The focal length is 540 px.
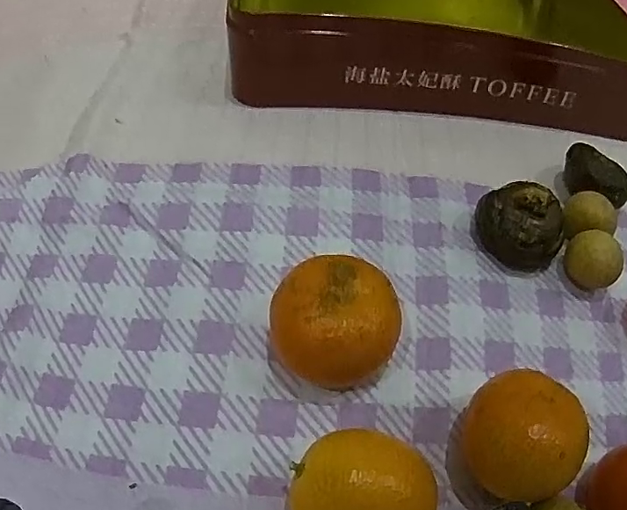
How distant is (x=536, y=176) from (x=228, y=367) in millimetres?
170

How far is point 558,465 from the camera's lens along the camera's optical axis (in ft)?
0.445

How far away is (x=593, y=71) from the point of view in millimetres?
238

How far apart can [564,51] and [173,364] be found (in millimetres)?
225

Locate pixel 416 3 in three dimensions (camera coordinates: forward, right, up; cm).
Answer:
(33.9, 7.3, 17.4)

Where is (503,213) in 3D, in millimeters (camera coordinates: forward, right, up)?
(203, 74, 18)

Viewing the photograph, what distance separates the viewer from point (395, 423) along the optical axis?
0.170 meters

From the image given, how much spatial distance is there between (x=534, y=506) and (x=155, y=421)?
12.3cm

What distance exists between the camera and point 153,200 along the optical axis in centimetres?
21.8

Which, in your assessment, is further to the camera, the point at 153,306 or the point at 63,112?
the point at 63,112

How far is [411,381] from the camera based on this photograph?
179 mm

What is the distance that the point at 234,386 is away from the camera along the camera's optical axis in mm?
173

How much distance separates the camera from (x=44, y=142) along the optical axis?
24.2 cm

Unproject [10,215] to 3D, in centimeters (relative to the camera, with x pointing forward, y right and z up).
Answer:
(20.7, -12.9, 2.1)

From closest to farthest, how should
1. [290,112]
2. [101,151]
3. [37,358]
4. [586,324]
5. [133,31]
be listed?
[37,358] → [586,324] → [101,151] → [290,112] → [133,31]

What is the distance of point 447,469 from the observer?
0.161 metres

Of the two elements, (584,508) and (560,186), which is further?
(560,186)

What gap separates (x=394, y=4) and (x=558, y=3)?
0.442ft

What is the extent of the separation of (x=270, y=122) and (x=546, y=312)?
150 mm

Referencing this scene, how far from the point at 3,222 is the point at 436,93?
20.8cm

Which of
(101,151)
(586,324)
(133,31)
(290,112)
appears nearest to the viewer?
(586,324)

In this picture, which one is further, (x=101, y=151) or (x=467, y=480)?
(x=101, y=151)

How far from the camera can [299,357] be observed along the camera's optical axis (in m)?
0.158
